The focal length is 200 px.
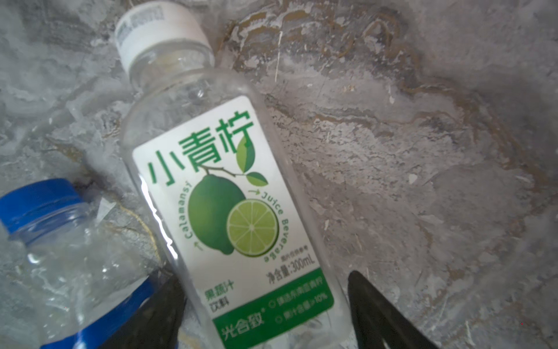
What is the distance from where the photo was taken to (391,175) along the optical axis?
0.393 ft

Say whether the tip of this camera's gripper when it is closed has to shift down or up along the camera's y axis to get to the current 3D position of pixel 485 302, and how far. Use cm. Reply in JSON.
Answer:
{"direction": "down", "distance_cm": 2.8}

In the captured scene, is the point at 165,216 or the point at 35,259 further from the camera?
the point at 35,259

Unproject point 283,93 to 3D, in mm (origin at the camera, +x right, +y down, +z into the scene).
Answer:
(11, -44, 118)

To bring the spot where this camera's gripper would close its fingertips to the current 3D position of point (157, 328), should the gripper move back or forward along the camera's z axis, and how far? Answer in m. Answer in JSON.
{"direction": "back", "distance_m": 0.030}

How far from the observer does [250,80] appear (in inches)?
4.63

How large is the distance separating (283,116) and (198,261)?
86 mm

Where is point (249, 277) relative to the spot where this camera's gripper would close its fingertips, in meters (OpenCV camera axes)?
(-0.006, -0.008, -0.011)

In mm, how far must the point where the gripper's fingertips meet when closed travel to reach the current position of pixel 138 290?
73

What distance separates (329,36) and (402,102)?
57 millimetres

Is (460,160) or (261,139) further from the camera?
(460,160)

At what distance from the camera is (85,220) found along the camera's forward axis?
0.403 ft

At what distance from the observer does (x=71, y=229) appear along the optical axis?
0.386 feet

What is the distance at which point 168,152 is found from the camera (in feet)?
0.26

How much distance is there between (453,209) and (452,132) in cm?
4.5

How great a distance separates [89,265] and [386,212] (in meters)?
0.19

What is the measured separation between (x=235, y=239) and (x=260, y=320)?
0.114 feet

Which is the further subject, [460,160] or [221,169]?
[460,160]

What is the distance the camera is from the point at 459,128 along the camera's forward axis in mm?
116

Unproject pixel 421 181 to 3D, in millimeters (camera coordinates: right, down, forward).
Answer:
(96, 6, 119)

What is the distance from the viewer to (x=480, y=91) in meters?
0.11

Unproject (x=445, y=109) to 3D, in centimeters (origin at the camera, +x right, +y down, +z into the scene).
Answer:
(10.8, -3.4, 11.6)

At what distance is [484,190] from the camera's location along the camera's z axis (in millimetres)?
119

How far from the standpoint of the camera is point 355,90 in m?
0.12

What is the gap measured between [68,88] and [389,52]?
19.7 cm
